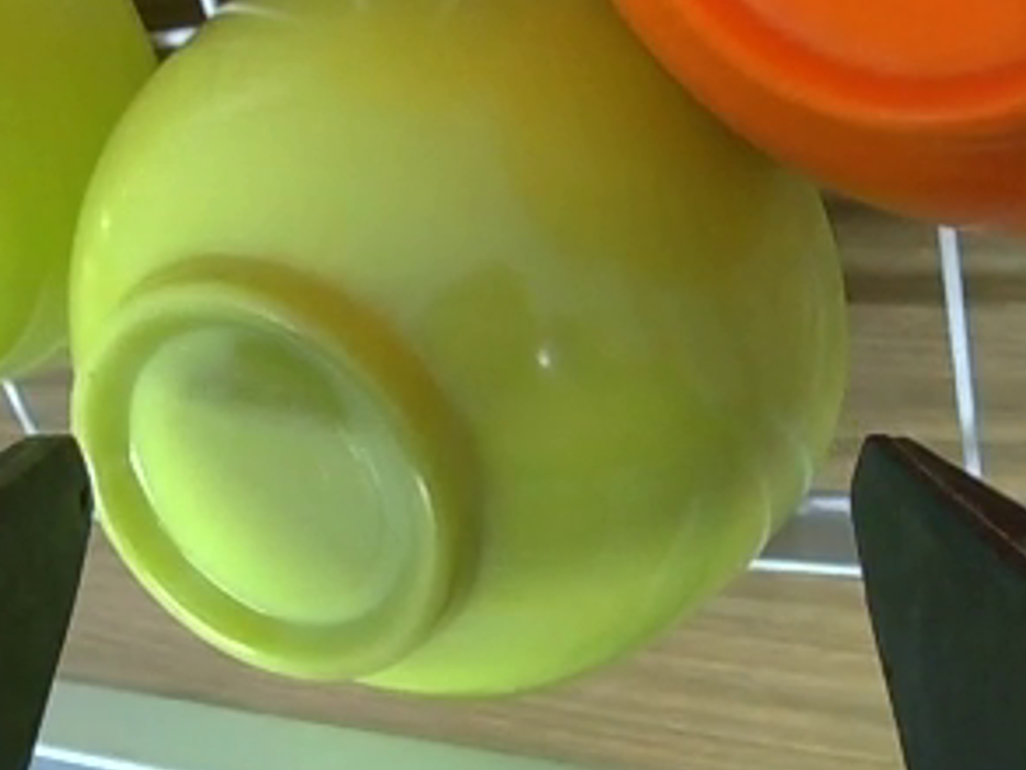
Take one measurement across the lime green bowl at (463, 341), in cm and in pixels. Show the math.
Actual span ≈ 9.7 cm
Edge pixels: (161, 73), (697, 601)
Span in the image = sqrt((697 - 161)^2 + (601 - 73)^2) = 752 px
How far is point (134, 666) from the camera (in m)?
0.39
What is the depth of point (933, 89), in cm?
10.6
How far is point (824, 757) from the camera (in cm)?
29.9
